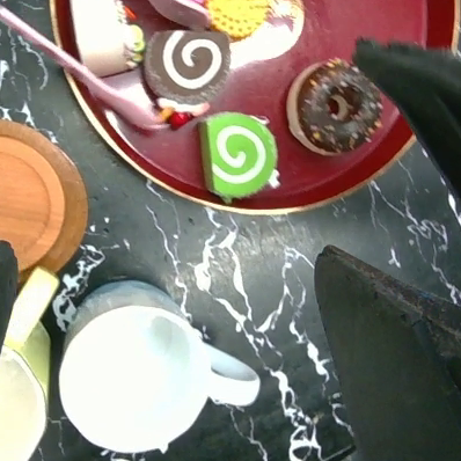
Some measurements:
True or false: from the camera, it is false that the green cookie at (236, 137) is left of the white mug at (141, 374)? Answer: True
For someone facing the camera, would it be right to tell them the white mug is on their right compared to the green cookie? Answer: Yes
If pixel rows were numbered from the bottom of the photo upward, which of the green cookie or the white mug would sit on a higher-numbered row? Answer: The green cookie
